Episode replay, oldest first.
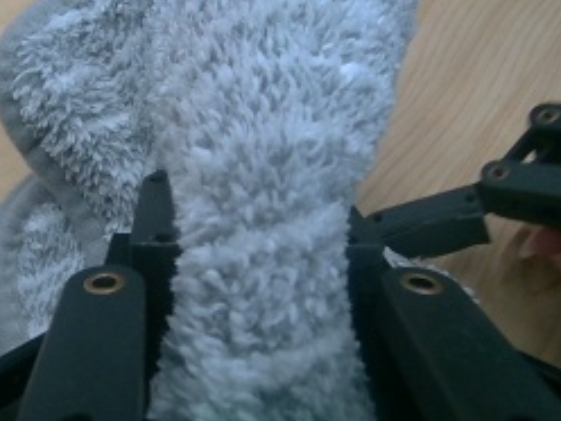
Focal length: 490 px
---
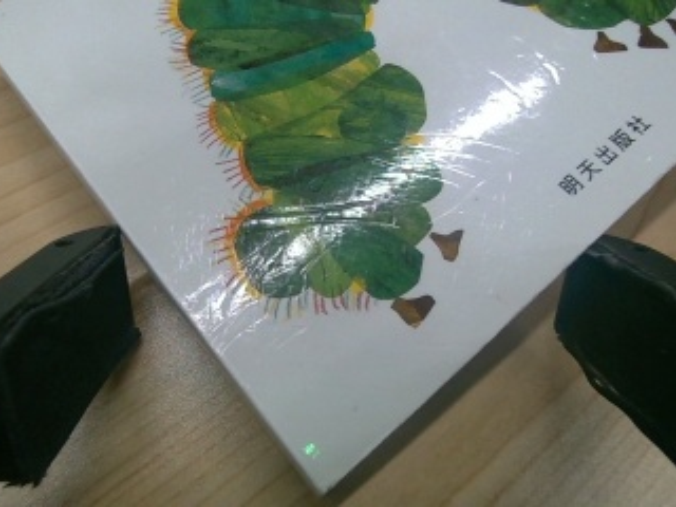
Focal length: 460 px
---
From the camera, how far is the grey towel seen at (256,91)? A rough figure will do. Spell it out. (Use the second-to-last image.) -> Eight centimetres
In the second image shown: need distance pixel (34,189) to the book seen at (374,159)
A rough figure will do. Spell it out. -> Eight centimetres
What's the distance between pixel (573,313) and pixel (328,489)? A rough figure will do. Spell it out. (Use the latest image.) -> Five centimetres
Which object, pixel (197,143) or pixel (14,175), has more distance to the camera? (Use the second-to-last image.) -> Pixel (14,175)
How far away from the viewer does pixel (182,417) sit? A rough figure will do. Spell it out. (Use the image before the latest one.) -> Seven centimetres
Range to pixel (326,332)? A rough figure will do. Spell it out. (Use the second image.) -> Eight centimetres
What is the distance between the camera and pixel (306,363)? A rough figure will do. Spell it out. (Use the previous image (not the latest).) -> Seven centimetres
